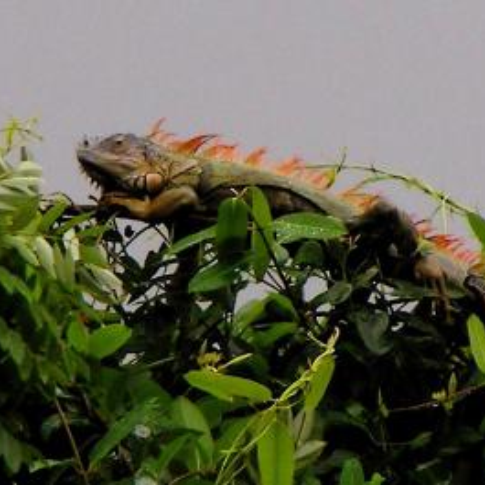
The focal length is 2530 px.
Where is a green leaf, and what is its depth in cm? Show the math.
Location: (227, 387)
Edge pixels: (183, 376), (271, 396)
Size in pixels = √((271 − 183)² + (396 − 376)²) = 90 px
True size ≈ 9.0 cm
Depth = focal length × true size / size in pixels = 2530 × 9.0 / 90 = 253.0 cm
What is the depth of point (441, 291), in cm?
292.4
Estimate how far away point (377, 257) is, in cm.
299.5
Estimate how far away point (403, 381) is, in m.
2.900
